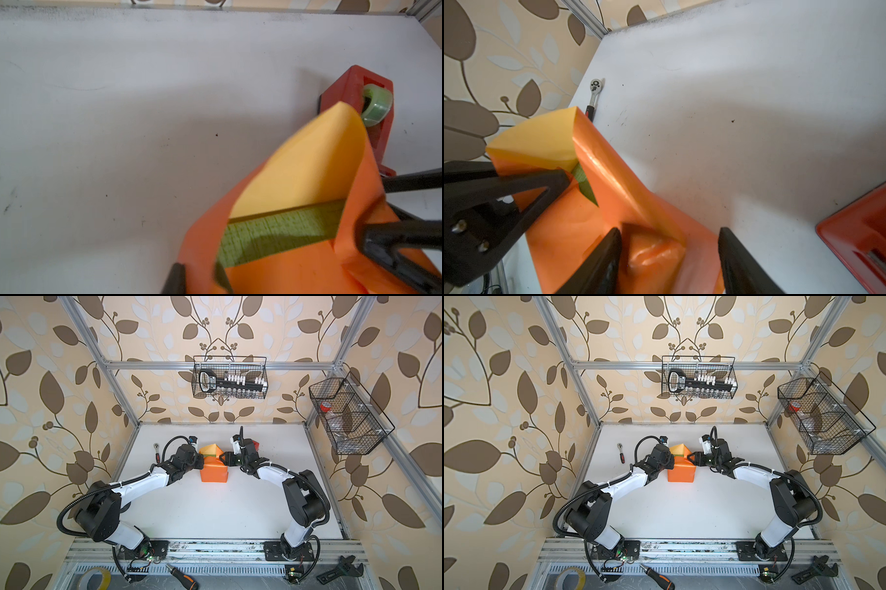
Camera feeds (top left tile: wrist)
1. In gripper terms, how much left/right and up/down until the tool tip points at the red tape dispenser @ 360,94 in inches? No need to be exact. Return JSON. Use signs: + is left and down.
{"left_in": -8, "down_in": -1}
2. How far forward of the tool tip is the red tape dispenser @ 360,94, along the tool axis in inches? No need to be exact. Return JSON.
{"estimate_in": 8}
